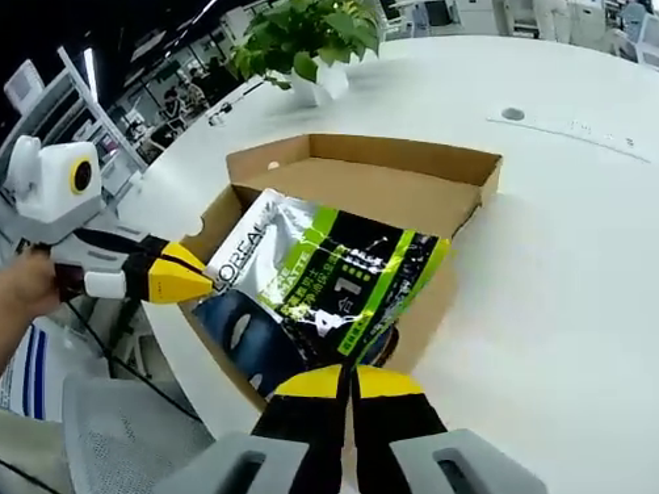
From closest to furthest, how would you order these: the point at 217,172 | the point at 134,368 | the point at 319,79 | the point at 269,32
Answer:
1. the point at 269,32
2. the point at 319,79
3. the point at 217,172
4. the point at 134,368

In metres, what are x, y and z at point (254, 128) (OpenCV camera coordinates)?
(-0.227, -0.349, 0.744)

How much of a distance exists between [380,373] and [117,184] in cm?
237.1

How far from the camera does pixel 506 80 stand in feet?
1.31

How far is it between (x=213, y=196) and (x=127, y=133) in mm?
6006

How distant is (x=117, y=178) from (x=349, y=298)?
2.33 metres

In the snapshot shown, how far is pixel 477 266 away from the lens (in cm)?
23.5

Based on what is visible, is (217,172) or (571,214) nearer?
(571,214)

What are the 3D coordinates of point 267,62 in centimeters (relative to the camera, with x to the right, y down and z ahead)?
(-14.6, -40.8, 50.6)

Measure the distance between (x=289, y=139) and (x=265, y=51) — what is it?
285 mm

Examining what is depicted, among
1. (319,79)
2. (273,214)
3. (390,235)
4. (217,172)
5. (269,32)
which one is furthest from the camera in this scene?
(217,172)

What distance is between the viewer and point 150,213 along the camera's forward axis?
752mm

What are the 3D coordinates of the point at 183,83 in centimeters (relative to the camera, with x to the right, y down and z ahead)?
(-335.7, -362.9, 478.6)

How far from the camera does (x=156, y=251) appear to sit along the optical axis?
0.583ft

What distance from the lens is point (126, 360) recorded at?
1467 mm

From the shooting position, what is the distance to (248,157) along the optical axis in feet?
1.18

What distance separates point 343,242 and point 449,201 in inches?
5.22

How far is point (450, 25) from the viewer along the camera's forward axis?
3.06 meters

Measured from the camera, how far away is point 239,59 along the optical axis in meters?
0.52

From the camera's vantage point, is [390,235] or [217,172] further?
[217,172]

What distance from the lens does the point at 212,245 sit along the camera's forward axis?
0.35 metres

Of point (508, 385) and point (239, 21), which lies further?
point (239, 21)

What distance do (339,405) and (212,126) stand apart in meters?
1.23
